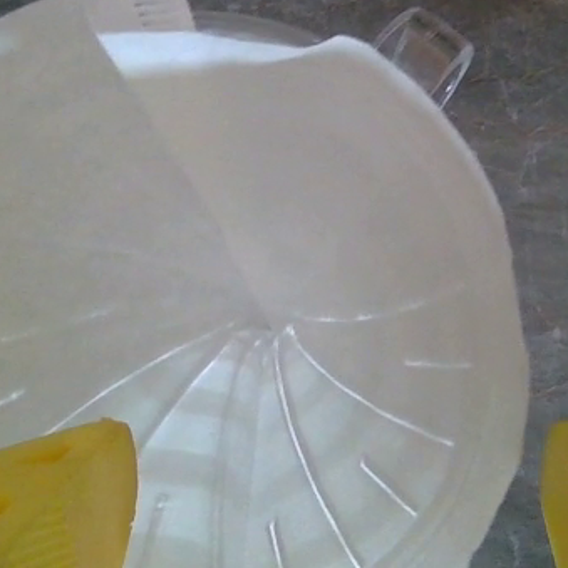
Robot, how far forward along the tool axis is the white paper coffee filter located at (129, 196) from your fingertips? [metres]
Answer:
0.041 m along the approach axis.
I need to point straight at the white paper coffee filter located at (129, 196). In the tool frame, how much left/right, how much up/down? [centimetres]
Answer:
Move the gripper 3.9 cm left and 2.1 cm up.
